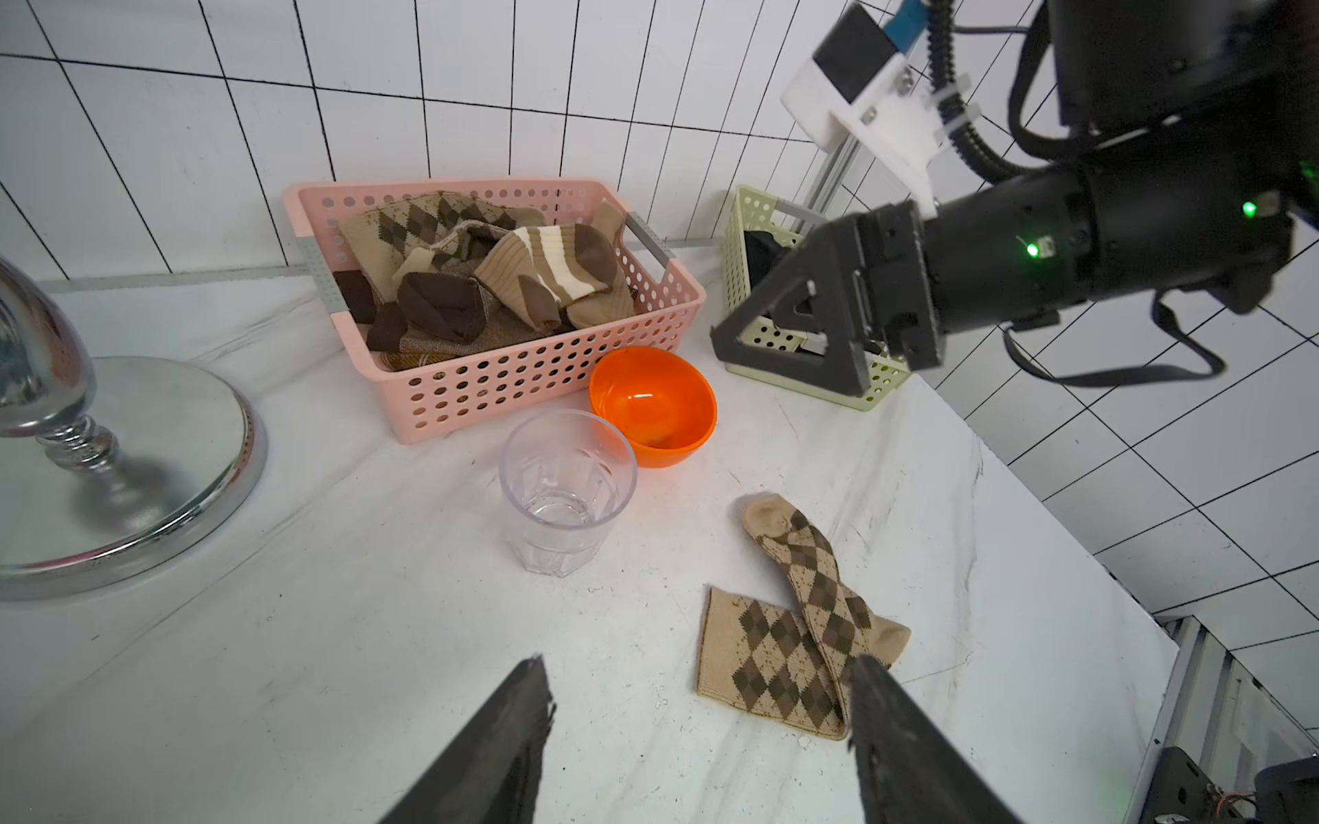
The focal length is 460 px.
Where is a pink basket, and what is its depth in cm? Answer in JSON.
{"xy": [437, 399], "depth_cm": 33.3}
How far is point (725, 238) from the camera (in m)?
0.647
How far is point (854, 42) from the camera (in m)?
0.194
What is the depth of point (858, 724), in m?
0.085
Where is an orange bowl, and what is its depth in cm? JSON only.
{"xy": [652, 396], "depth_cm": 43.4}
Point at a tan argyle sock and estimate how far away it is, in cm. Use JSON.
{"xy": [776, 656], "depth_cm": 34.6}
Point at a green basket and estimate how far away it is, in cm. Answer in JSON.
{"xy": [758, 207], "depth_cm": 66.7}
